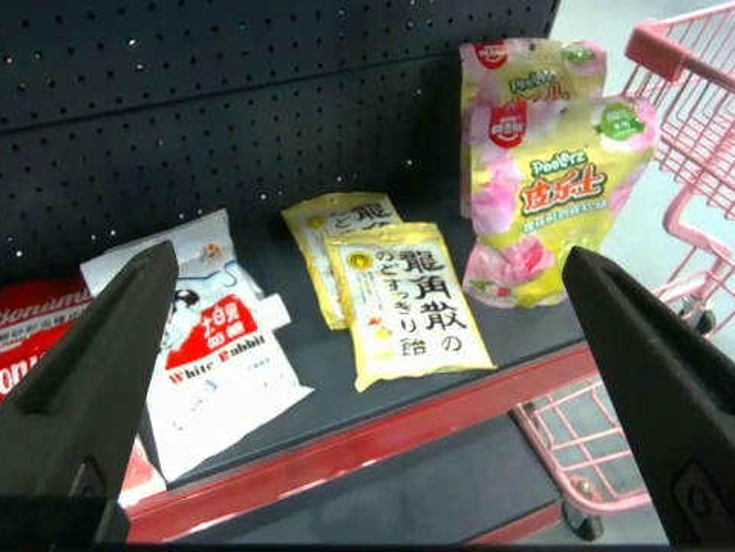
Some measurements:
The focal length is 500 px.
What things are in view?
There are red, white, yellow and pink-green candy bags, a dark shelf with a red edge, a pink cart and two black gripper fingers.

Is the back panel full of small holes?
Yes, the dark back panel has rows of small holes.

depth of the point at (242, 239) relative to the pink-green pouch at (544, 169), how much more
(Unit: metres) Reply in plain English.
About 0.13 meters.

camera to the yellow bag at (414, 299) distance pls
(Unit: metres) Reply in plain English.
Roughly 0.50 meters from the viewpoint.

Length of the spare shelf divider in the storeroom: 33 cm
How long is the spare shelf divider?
The spare shelf divider is 33 cm long.

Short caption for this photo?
Candy bags on a store shelf

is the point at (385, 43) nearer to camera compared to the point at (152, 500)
no

